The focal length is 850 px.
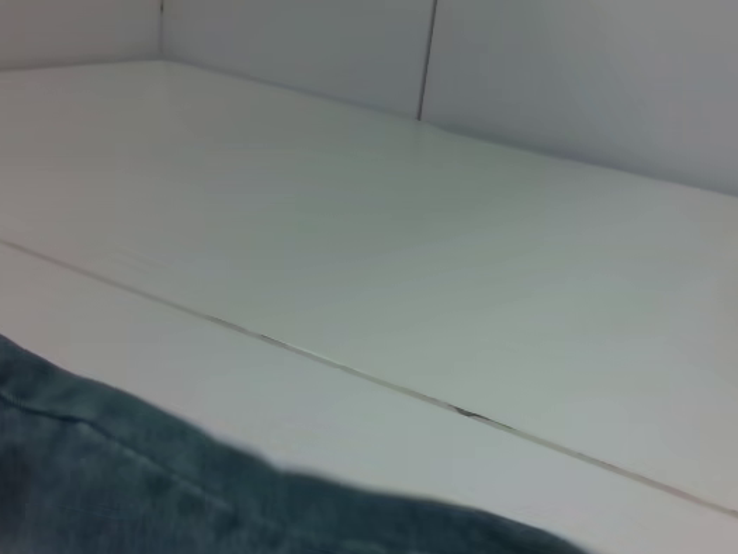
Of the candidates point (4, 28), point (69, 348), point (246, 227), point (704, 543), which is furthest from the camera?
point (4, 28)

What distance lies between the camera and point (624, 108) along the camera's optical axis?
2.740ft

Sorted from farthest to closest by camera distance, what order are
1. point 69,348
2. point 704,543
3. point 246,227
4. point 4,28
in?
point 4,28
point 246,227
point 69,348
point 704,543

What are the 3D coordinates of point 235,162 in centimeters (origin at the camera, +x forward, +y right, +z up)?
(71.9, -11.1, 9.6)

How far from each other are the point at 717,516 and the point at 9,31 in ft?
2.734

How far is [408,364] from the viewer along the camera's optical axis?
403 mm

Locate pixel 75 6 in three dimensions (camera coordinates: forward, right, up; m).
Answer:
(0.942, -0.315, 0.290)

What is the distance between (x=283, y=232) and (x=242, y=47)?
0.499 meters

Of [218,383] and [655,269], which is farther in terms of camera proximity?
[655,269]

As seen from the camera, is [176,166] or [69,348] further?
[176,166]

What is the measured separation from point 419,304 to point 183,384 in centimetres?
15.5

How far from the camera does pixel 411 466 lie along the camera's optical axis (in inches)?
12.99

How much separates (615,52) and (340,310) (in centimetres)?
49.8

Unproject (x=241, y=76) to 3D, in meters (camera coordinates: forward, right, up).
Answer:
(1.020, -0.150, 0.236)

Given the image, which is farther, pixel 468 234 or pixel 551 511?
pixel 468 234

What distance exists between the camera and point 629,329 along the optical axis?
1.561 feet

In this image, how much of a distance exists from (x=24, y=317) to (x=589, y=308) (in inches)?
12.09

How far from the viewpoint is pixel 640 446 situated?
358 millimetres

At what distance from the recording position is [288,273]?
1.658 ft

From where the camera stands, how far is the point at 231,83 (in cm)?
103.6

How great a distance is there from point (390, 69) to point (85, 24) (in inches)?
13.33

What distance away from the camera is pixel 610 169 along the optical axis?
86.4 cm

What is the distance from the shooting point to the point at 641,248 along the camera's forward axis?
631mm
